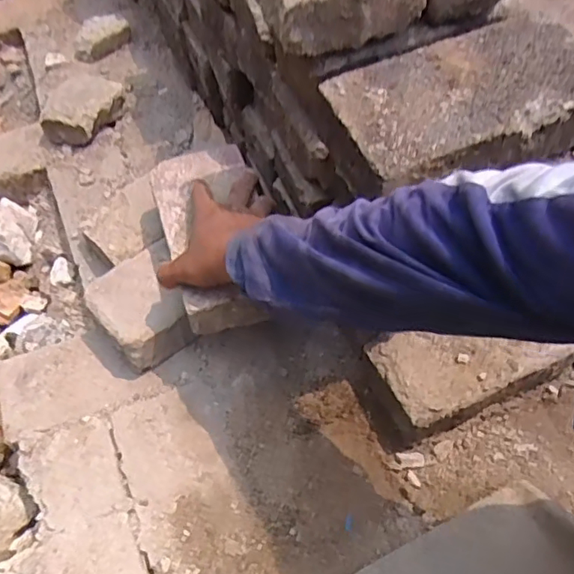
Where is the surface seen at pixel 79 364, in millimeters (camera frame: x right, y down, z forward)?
(-229, 86, 655)

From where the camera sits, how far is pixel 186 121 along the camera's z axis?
35.35 inches

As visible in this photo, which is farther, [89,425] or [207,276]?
[89,425]

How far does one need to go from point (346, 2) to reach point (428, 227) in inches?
7.69

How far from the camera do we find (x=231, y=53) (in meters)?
0.660

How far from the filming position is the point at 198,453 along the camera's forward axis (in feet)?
1.917

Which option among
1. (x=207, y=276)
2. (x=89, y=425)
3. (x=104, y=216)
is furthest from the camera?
(x=104, y=216)

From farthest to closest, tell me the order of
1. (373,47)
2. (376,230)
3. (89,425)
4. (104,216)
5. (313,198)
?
1. (104,216)
2. (89,425)
3. (313,198)
4. (373,47)
5. (376,230)

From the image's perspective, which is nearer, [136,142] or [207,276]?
[207,276]

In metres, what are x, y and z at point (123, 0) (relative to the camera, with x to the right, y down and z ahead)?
(-0.316, -0.556, 1.138)

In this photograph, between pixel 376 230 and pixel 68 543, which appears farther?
pixel 68 543

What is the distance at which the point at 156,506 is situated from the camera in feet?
1.838

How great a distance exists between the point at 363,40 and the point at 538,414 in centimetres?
41.5

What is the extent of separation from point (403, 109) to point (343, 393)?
1.052ft

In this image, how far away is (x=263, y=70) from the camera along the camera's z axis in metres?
0.590

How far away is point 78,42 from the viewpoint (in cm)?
101.5

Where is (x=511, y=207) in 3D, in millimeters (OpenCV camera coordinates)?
(112, -40, 282)

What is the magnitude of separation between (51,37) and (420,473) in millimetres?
1001

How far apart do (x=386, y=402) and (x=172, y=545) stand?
0.248 meters

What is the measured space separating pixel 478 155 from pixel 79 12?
39.16 inches

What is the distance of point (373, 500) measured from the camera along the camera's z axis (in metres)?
0.553

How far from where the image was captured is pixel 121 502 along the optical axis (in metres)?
0.568

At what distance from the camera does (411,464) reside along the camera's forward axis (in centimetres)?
56.6
